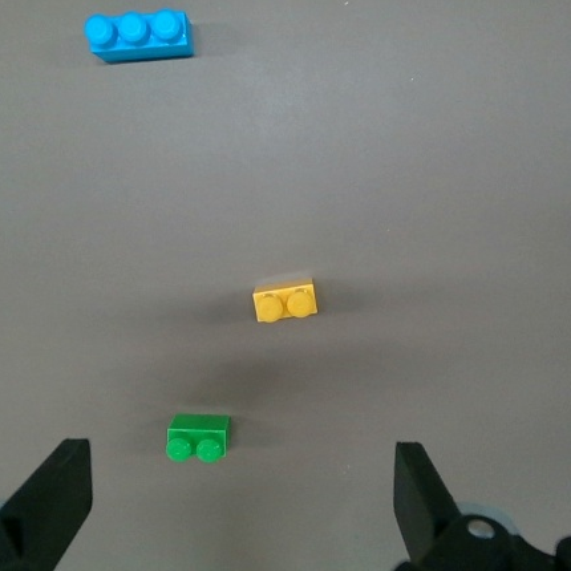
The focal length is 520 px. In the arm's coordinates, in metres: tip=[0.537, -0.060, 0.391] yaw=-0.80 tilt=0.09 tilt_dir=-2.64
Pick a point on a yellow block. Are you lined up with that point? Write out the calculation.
Yellow block: at (290, 299)
Spot straight below the gripper: (276, 252)
Gap right in the image ≈ 0.013 m
Gap up in the image ≈ -0.039 m
Image right, in the arm's axes = (cos(yaw), sin(yaw)) = (cos(-0.80), sin(-0.80)) = (0.697, -0.717)
Image up, in the arm's axes = (-sin(yaw), cos(yaw)) = (0.717, 0.697)
Move = gap right × image right + gap up × image up = 0.013 × (0.697, -0.717) + (-0.039) × (0.717, 0.697) = (-0.019, -0.037) m
New position = tip + move = (0.537, -0.060) + (-0.019, -0.037) = (0.518, -0.097) m
Length of the move = √((-0.019)² + (-0.037)²) = 0.042 m
Lined up (within 0.02 m)? 0.042 ≥ 0.02, so no
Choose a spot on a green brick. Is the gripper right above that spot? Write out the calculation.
Green brick: at (195, 434)
Spot straight below the gripper: (276, 252)
Gap right in the image ≈ -0.088 m
Gap up in the image ≈ -0.189 m
Image right, in the arm's axes = (cos(yaw), sin(yaw)) = (cos(-0.80), sin(-0.80)) = (0.697, -0.717)
Image up, in the arm's axes = (-sin(yaw), cos(yaw)) = (0.717, 0.697)
Move = gap right × image right + gap up × image up = -0.088 × (0.697, -0.717) + (-0.189) × (0.717, 0.697) = (-0.197, -0.069) m
New position = tip + move = (0.537, -0.060) + (-0.197, -0.069) = (0.340, -0.129) m
Length of the move = √((-0.197)² + (-0.069)²) = 0.209 m
Lined up (within 0.02 m)? 0.209 ≥ 0.02, so no
